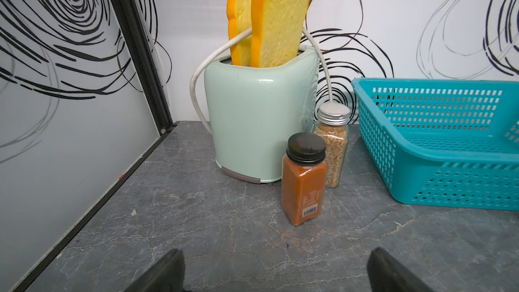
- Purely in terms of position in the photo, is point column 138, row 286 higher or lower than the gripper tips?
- In the photo, point column 138, row 286 appears lower than the gripper tips.
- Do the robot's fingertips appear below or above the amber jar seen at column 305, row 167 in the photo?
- In the photo, the robot's fingertips are below the amber jar seen at column 305, row 167.
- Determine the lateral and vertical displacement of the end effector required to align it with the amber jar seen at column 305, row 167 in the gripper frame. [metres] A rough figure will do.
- Move the gripper 0.03 m right and 0.02 m down.
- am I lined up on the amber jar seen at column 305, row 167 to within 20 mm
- No.
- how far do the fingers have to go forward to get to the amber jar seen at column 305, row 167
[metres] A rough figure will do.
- 0.11 m from the fingertips.
